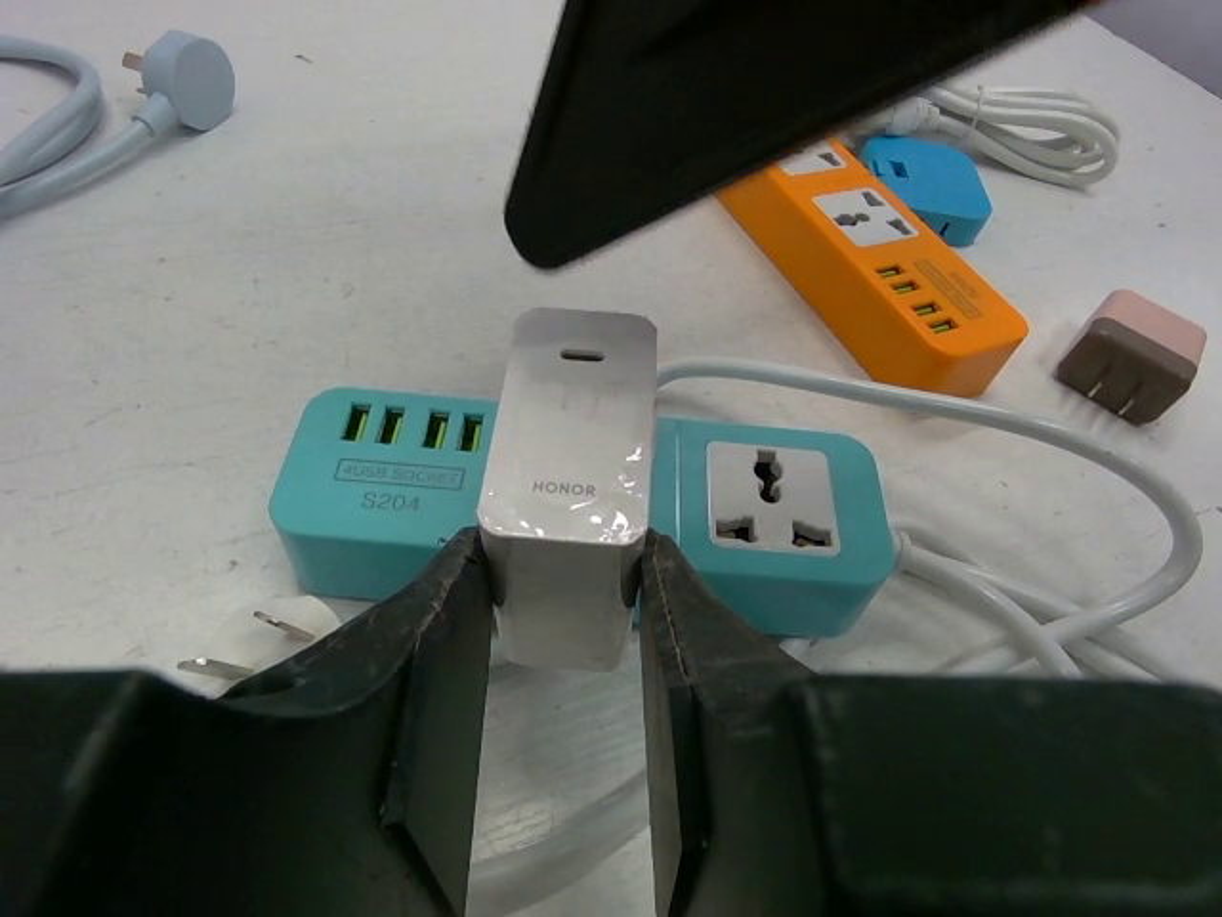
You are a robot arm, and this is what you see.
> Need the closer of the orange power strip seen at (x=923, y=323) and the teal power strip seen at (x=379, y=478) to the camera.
Between the orange power strip seen at (x=923, y=323) and the teal power strip seen at (x=379, y=478), the one that comes first in depth is the teal power strip.
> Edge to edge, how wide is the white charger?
The white charger measures 28 mm across.
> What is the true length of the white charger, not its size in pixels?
From one end to the other, the white charger is roughly 70 mm.
